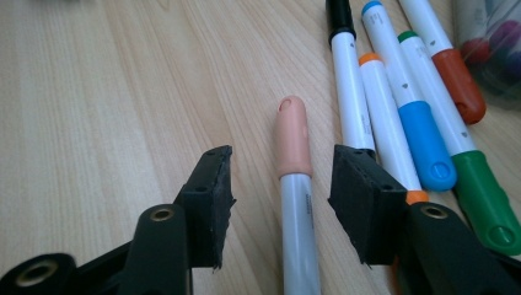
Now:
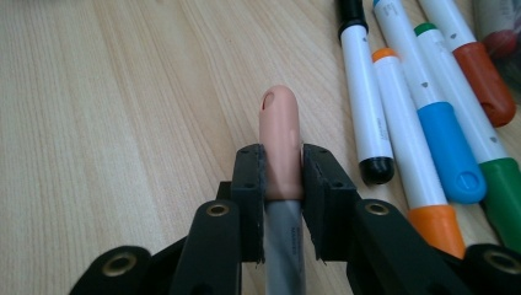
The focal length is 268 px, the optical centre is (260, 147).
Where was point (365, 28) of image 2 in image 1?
[353, 35]
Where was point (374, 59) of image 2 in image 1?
[360, 63]
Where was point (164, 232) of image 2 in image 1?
hidden
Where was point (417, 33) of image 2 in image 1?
[400, 40]
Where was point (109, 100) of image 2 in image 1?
[120, 97]
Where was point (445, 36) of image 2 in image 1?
[425, 43]
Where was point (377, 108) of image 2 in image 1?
[362, 106]
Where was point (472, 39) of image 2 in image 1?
[449, 46]
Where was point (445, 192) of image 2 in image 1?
[420, 180]
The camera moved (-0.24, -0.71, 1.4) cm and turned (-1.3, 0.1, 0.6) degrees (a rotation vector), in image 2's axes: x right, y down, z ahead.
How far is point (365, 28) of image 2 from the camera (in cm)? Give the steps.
In image 1: (353, 35)
Lens distortion: small
With the camera's turn undone = (353, 35) rotated by (1.3, -0.1, -0.6) degrees = (352, 27)
Parallax in x = 352 - 365 = -13 px
Pixels from centre = 352 - 260 = 92 px
Depth = (focal length * move right - pixels from centre * move ahead) / parallax = (268 * (-0.24) - 92 * 1.4) / (-13) = (-64.32 - 128.8) / (-13) = -193.12 / (-13) = 14.9 cm
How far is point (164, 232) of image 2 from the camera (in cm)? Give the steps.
In image 1: hidden, so can't triangulate
Estimated depth: about 11.8 cm
